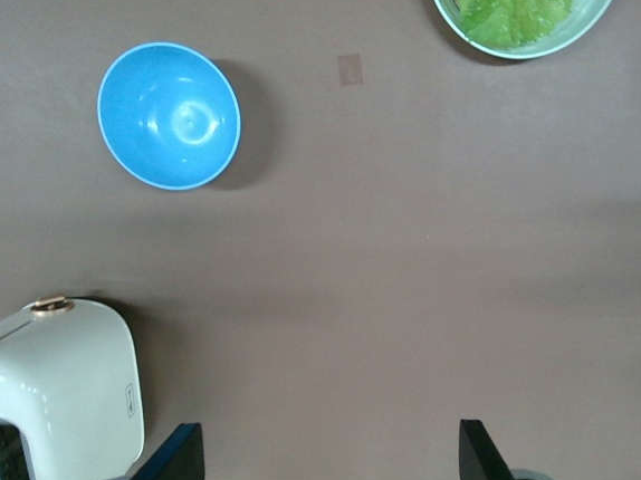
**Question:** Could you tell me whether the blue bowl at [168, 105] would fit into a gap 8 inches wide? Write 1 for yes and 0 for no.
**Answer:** 1

